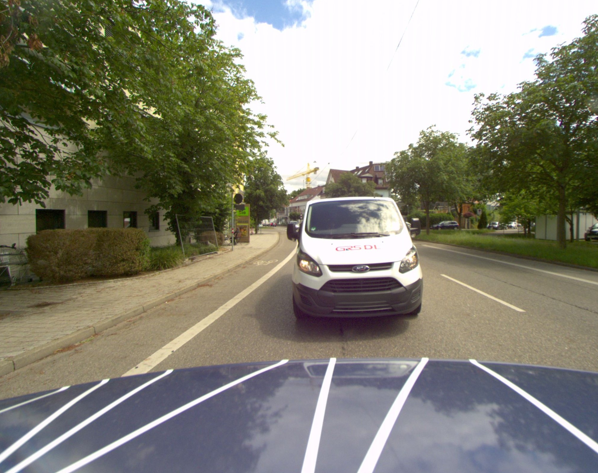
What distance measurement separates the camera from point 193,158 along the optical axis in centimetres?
1191

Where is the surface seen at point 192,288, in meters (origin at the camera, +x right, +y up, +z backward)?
(-2.82, -1.37, -7.78)

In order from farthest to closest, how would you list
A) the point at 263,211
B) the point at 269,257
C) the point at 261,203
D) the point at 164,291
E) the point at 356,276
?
the point at 263,211
the point at 261,203
the point at 269,257
the point at 164,291
the point at 356,276

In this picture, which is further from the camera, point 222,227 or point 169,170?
point 222,227

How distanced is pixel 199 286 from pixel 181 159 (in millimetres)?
5097

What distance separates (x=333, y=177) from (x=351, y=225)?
56147 mm

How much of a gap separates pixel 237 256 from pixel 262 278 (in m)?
5.99

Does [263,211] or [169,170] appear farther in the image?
[263,211]

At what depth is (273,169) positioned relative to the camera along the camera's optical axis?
3525cm

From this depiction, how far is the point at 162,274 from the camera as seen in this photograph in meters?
10.1

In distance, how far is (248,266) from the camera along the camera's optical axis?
11374 millimetres

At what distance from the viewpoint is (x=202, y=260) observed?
12753 millimetres

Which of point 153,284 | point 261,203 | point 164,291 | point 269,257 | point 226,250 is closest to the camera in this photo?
point 164,291

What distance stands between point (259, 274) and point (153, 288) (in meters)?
3.01

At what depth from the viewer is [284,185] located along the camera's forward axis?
35.4 meters

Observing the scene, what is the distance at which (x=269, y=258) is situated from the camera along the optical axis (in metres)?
13.7

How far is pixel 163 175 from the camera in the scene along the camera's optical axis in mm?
8667

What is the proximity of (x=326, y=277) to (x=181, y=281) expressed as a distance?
660 cm

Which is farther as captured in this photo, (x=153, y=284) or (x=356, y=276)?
(x=153, y=284)

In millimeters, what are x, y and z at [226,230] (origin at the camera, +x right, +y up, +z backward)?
(-4489, 395, -17665)

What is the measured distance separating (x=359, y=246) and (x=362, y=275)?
0.67 meters

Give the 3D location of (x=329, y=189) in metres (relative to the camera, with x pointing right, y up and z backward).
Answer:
(5.03, 7.79, -44.28)

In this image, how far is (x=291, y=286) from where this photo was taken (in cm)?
399
